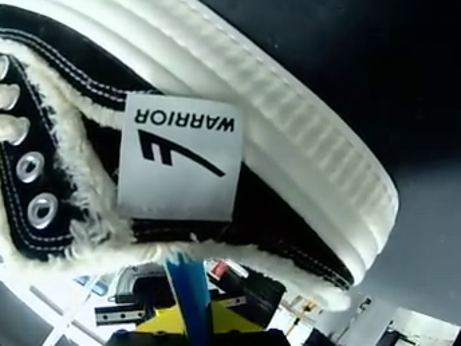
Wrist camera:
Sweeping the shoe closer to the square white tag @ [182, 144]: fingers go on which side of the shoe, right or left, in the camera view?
Left.
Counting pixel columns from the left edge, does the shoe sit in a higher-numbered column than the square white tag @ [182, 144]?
No.
